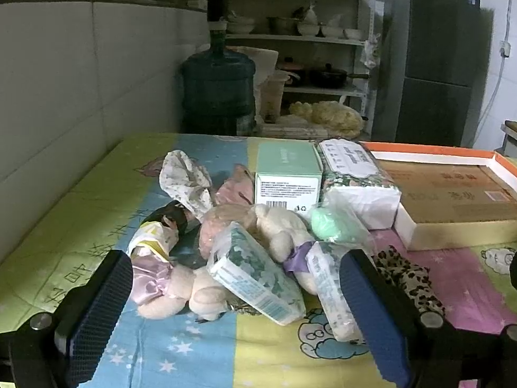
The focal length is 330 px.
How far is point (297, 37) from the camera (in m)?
1.957
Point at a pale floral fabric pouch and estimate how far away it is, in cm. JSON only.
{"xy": [186, 181], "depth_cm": 33.7}
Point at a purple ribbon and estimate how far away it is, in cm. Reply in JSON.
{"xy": [299, 259], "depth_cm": 24.0}
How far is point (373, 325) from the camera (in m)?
0.080
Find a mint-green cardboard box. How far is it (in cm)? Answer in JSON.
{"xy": [287, 173], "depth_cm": 32.4}
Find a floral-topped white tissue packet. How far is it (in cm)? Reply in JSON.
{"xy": [358, 181], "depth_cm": 32.2}
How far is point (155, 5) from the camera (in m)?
0.803
